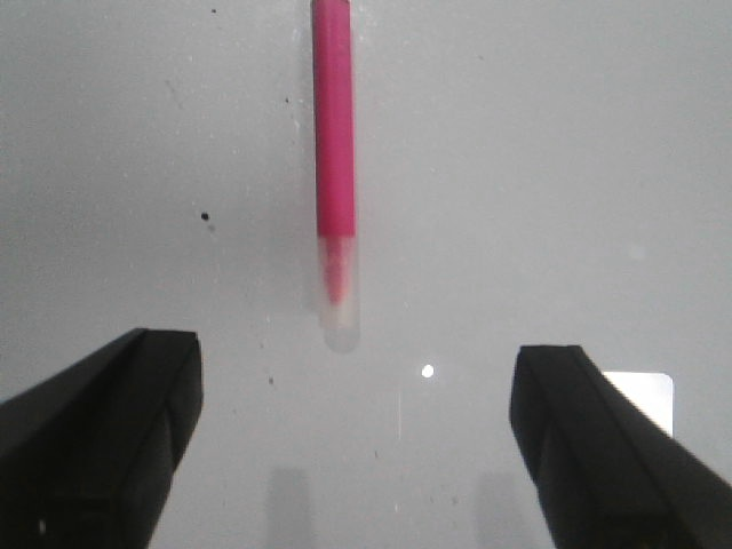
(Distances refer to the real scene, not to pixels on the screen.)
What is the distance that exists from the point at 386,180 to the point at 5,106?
0.161 metres

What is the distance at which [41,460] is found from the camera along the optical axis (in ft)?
0.235

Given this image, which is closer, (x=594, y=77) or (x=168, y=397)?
(x=168, y=397)

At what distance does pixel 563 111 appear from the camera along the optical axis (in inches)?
9.13

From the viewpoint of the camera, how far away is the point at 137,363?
96 millimetres

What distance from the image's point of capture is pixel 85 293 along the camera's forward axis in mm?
232

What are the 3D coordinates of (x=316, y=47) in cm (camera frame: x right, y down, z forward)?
(-2.0, -8.1, 22.7)

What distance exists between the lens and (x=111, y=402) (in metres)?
0.087

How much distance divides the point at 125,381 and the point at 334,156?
0.483 ft

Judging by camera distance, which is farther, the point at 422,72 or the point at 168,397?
the point at 422,72

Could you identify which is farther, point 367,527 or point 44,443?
point 367,527

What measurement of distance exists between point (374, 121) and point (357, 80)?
0.018m

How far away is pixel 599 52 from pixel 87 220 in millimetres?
222

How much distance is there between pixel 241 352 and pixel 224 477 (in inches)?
1.99

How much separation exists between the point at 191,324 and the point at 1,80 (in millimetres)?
129

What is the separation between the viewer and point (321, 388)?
230mm

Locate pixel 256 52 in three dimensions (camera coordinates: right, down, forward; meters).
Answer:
(-0.046, -0.082, 0.234)

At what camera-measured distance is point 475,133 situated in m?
0.232

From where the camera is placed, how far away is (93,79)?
0.234 metres

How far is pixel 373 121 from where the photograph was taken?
23.2 centimetres

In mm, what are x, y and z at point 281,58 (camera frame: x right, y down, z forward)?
(-35, -79, 234)
